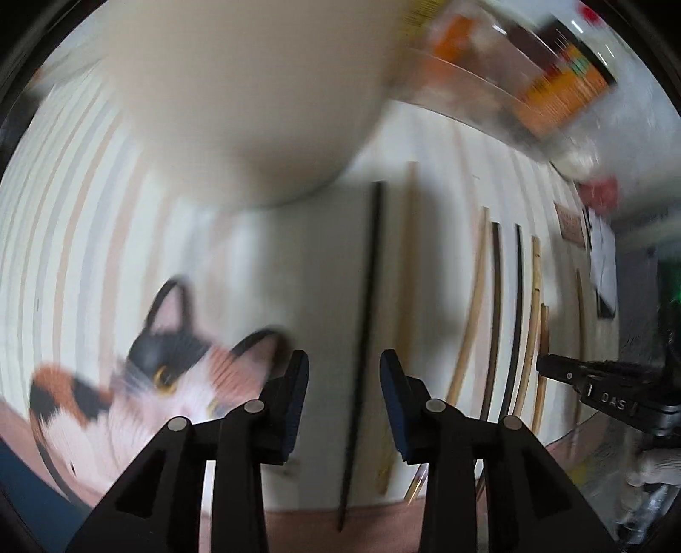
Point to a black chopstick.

(366, 297)

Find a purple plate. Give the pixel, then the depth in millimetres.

not in view

